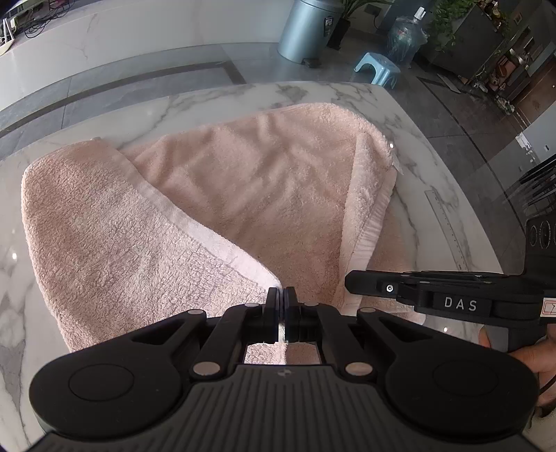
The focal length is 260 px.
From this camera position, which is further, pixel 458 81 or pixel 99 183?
pixel 458 81

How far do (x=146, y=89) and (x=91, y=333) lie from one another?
0.981 metres

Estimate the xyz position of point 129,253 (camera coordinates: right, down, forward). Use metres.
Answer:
(-0.140, 0.020, 0.207)

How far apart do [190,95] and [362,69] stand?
1.352 m

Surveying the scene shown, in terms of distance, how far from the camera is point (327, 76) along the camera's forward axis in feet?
3.772

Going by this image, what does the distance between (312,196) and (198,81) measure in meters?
0.906

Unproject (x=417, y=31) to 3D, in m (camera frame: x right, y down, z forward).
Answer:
(1.013, -1.507, 1.315)

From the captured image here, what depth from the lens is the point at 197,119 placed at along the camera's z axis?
301 millimetres

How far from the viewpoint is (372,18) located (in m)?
1.424

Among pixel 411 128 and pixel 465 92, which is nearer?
pixel 411 128

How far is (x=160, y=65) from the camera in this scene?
2.906 feet

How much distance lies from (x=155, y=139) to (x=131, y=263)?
15.6 centimetres

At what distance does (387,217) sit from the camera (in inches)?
12.60

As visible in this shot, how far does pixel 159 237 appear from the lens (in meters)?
0.222

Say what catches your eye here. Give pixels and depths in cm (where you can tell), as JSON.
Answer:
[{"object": "clear ruler", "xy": [448, 226]}, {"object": "white marble table", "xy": [215, 104], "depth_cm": 32.0}, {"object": "pink terry towel", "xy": [264, 181], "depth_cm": 28.9}]

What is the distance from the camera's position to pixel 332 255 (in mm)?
273

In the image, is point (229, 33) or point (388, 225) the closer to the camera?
point (388, 225)

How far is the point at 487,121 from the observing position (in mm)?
1905
